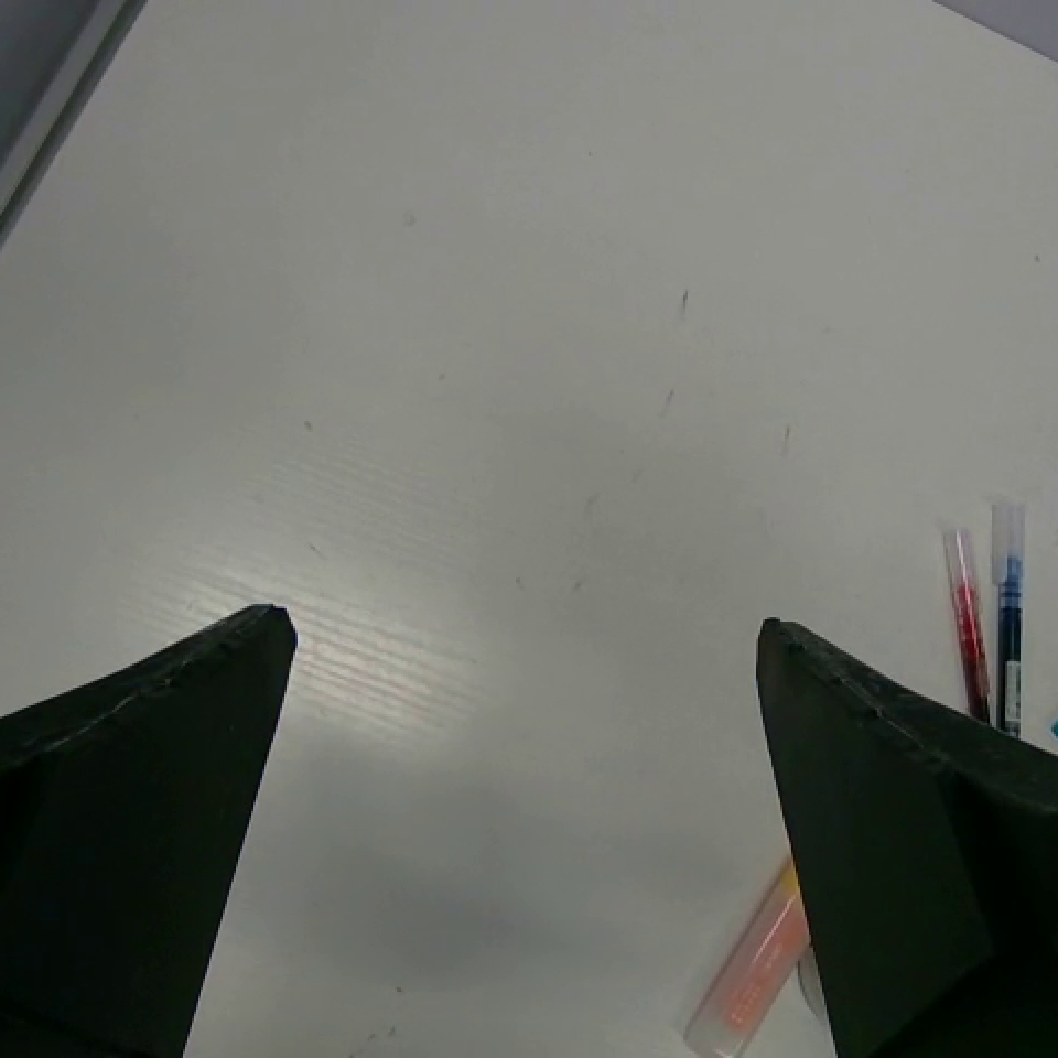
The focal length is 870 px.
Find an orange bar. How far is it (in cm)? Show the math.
Location: (752, 966)
Edges: (732, 948), (785, 979)
Span in pixels = √((785 − 732)² + (979 − 948)²) = 61 px
True span ≈ 2.6 cm
Depth = focal length × true span ÷ span in pixels = 870 × 2.6 ÷ 61 = 37.1 cm
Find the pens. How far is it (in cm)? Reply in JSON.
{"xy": [968, 624], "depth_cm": 43.1}
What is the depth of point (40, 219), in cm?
38.1
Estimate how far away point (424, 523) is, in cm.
38.8
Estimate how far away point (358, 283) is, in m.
0.406
